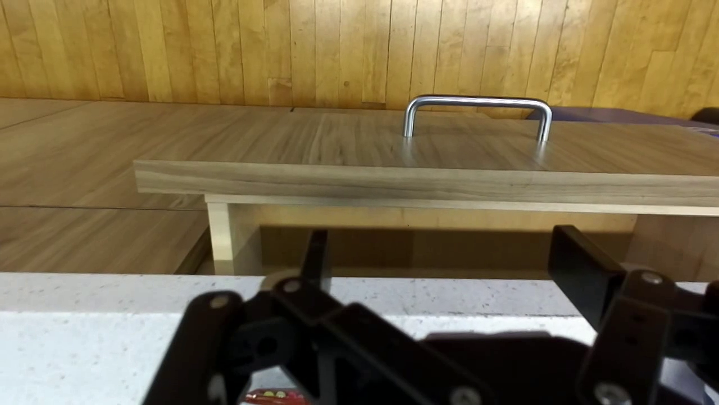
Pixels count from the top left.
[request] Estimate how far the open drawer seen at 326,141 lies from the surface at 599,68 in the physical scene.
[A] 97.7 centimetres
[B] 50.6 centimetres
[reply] A
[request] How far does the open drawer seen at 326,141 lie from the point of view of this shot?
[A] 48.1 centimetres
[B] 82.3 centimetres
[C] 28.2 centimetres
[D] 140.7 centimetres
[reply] C
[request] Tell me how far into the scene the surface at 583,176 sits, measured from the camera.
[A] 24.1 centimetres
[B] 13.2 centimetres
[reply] A
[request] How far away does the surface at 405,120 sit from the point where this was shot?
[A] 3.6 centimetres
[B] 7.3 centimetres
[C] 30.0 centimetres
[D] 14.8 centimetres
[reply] C
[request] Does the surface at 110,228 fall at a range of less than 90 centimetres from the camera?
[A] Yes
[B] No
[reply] A
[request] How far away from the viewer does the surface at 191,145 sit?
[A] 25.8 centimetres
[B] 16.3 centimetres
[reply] A
